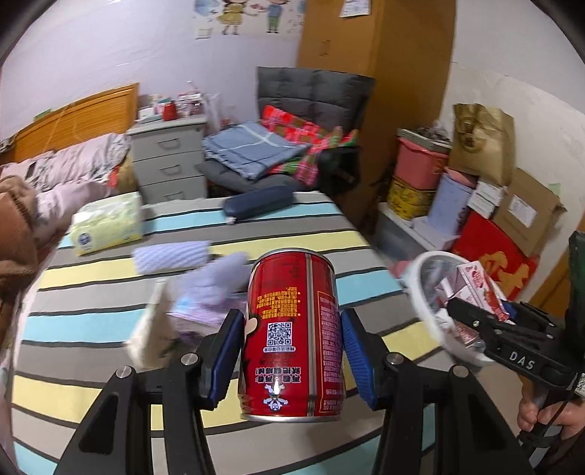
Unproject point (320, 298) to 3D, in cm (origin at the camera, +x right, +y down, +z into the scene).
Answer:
(1.3, 2.8, 10.3)

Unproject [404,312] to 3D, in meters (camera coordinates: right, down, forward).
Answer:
(0.148, 0.098, 0.269)

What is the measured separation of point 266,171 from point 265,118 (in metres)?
0.352

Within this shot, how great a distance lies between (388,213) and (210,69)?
136.2 centimetres

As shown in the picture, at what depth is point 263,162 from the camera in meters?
0.682

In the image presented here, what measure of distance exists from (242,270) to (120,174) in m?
0.986

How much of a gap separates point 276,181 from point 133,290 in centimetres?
49.3

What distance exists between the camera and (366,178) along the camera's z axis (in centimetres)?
107.2

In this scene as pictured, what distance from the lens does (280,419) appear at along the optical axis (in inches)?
2.65

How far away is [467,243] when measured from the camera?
0.809 meters

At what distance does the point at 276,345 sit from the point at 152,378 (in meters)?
0.052

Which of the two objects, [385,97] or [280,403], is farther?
[385,97]

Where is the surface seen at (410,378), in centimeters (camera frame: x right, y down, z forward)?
(3.9, 4.6, 5.9)

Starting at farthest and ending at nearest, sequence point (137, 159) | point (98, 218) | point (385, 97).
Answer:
point (137, 159) > point (385, 97) > point (98, 218)

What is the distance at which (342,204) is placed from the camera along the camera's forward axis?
1125mm

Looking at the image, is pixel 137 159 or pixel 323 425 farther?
pixel 137 159

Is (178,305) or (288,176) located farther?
(288,176)

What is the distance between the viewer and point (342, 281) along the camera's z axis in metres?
0.306

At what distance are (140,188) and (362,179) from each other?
110.7 centimetres

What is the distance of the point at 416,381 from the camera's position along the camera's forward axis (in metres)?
0.057

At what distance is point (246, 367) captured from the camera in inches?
3.37

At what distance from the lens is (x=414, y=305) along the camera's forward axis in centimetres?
28.0

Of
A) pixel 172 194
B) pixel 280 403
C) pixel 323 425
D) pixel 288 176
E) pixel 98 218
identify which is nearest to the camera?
pixel 280 403
